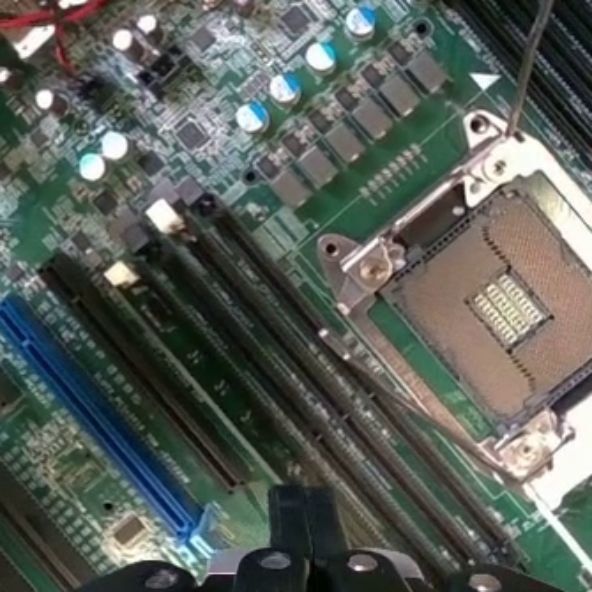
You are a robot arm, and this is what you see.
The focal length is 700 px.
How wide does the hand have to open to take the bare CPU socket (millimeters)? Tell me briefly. Best guess: 48 mm.
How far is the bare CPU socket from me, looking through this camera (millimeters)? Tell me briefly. Around 208 mm.
